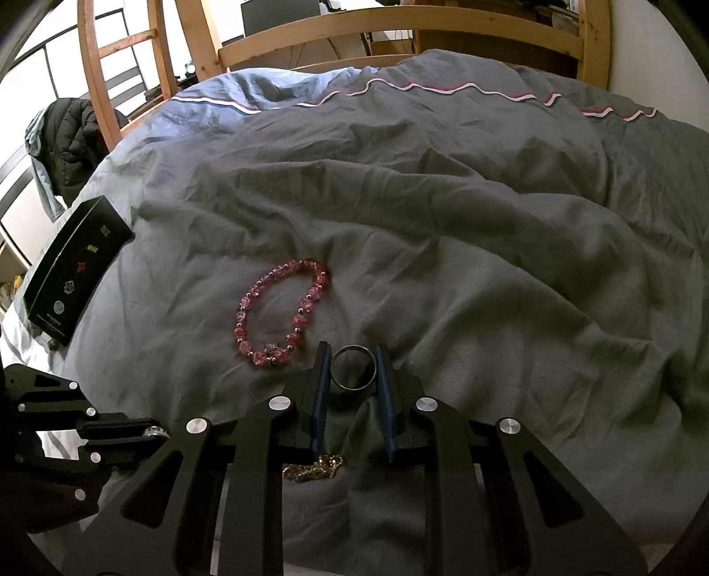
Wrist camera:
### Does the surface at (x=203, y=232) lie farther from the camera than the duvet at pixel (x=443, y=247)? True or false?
True

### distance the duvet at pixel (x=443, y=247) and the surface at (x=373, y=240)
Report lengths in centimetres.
4.1

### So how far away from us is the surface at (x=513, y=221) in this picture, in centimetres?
13.0

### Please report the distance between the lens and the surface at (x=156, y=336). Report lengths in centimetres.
15.6

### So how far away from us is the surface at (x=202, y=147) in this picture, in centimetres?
33.4

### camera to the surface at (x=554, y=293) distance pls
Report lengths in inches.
4.4

